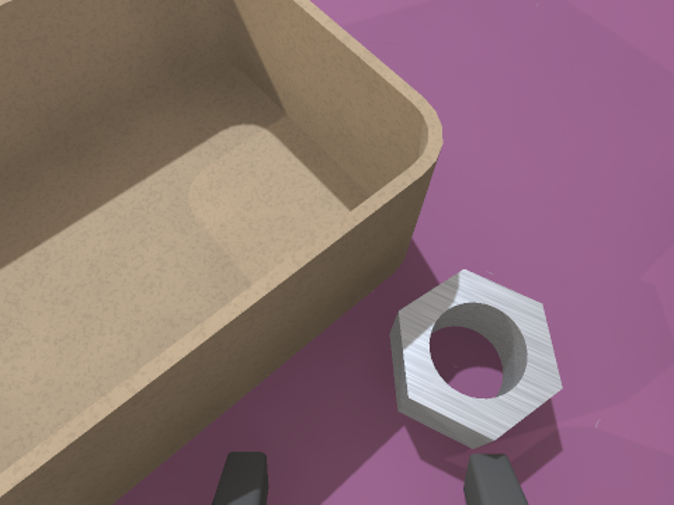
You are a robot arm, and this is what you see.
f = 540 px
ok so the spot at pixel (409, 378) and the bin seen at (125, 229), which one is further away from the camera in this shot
the bin seen at (125, 229)

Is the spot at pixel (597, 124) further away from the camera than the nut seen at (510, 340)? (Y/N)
Y

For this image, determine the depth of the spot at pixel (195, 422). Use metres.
0.136 metres

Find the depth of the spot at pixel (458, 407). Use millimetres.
130 millimetres

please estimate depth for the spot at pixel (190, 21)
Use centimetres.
18.0 centimetres

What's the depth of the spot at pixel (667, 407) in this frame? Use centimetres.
15.1 centimetres

